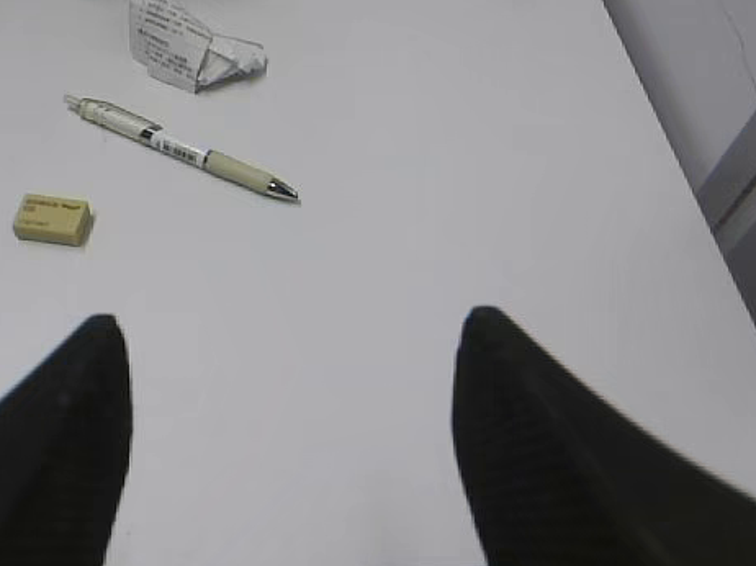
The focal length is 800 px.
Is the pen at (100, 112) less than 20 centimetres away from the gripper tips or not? no
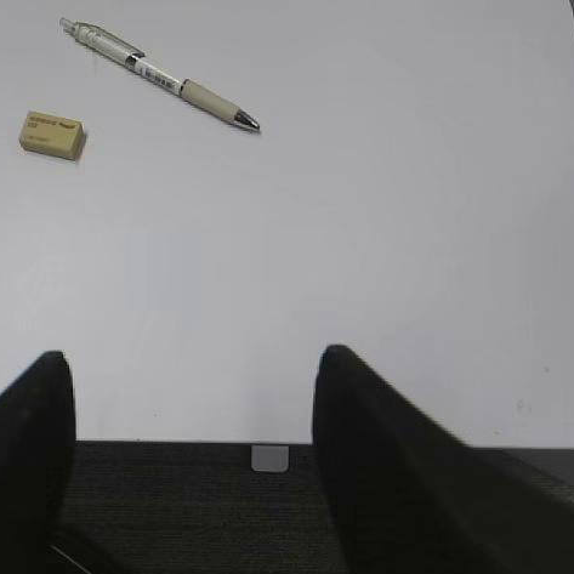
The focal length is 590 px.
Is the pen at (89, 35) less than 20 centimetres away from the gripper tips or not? no
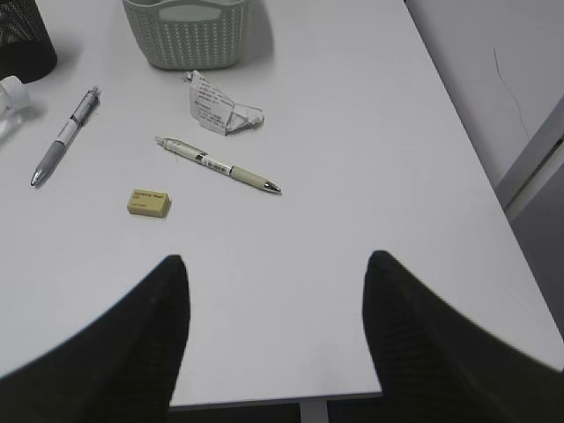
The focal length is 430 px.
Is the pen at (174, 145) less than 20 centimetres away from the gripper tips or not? no
